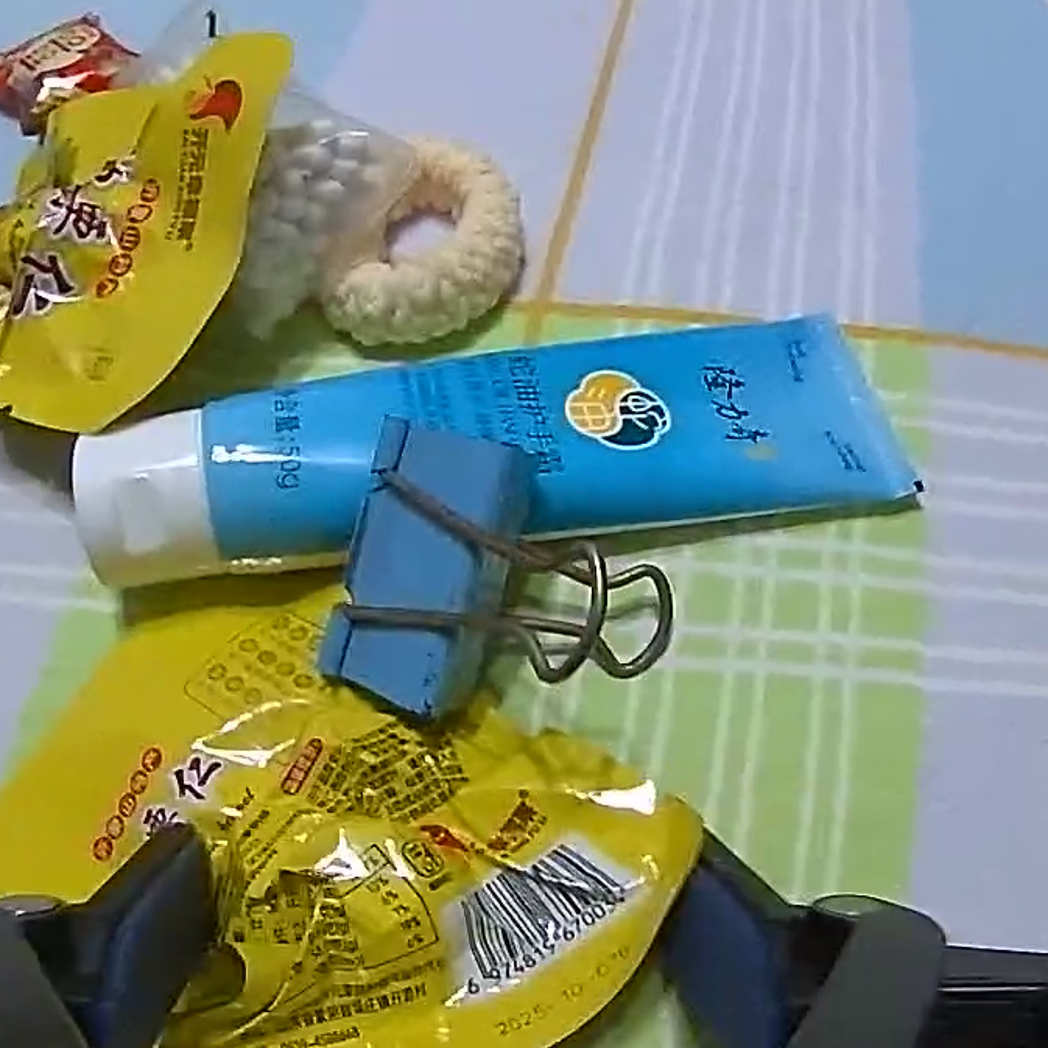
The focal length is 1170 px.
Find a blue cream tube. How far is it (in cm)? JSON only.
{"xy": [685, 421], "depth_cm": 18.9}
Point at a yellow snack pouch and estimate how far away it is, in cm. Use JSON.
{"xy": [425, 899], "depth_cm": 14.1}
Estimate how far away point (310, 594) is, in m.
0.186
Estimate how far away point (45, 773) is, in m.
0.175
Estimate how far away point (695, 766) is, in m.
0.170
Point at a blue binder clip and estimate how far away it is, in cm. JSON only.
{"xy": [435, 555], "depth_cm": 16.4}
